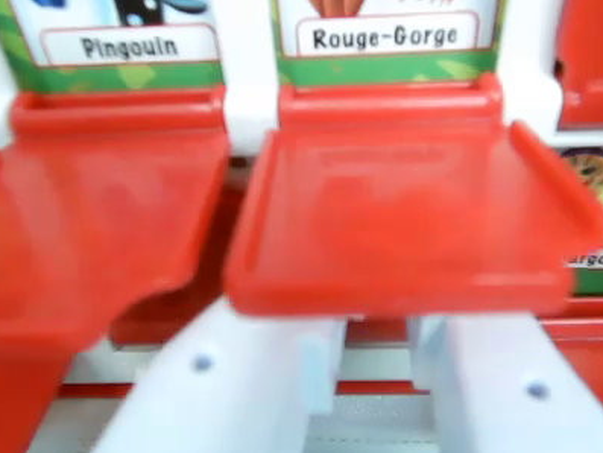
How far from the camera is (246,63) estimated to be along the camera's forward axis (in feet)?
0.20

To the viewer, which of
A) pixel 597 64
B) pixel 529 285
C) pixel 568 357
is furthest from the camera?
pixel 568 357

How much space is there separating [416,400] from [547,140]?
58 mm

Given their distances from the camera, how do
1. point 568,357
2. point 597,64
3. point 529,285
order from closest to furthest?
point 529,285
point 597,64
point 568,357

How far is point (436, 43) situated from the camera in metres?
0.06

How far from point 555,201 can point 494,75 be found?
2.4 centimetres

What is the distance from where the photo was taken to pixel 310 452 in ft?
0.35

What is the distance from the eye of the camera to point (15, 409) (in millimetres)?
84

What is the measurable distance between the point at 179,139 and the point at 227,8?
16 millimetres

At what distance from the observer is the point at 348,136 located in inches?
2.25

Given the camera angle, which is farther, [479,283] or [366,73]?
[366,73]

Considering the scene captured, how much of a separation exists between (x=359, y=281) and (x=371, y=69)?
37 millimetres

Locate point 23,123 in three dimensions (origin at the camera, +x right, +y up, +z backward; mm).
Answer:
(-33, 12, -63)

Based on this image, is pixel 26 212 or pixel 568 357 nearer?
pixel 26 212

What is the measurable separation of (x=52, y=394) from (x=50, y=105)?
4.5 centimetres

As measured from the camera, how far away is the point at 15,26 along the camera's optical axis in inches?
2.49

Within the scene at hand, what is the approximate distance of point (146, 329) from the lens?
0.09 m

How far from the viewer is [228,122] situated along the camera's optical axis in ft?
0.20

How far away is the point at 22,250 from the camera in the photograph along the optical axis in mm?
47

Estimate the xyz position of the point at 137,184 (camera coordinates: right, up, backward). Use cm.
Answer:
(-1.7, 0.4, -5.4)

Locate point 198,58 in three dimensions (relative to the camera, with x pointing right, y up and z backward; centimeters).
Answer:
(-1.3, 2.1, -6.4)

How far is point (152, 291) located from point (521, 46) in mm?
46

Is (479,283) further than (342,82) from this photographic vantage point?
No
